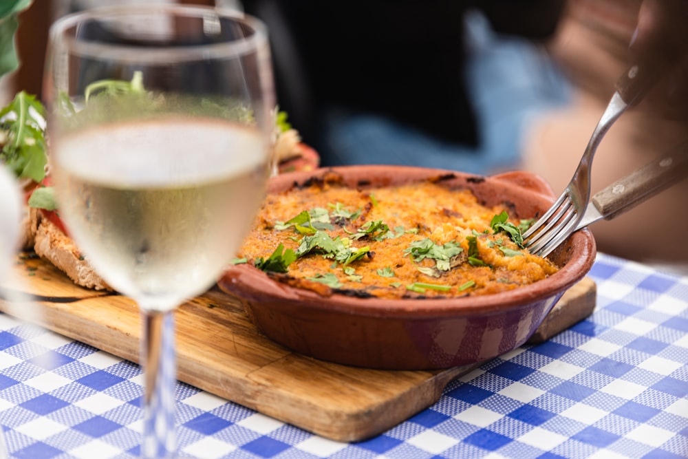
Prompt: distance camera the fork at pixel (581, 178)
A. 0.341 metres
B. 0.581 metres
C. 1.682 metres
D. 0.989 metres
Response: B

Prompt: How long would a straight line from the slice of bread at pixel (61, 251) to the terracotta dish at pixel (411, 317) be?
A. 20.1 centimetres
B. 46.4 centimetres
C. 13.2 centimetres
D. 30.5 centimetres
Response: A

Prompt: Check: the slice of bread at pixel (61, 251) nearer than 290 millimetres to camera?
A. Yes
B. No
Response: B

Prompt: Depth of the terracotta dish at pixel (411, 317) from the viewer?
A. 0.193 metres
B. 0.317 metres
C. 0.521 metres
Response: C

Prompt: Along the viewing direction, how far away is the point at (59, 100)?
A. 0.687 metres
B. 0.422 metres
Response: B

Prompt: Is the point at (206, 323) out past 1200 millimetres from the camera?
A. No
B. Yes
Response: A

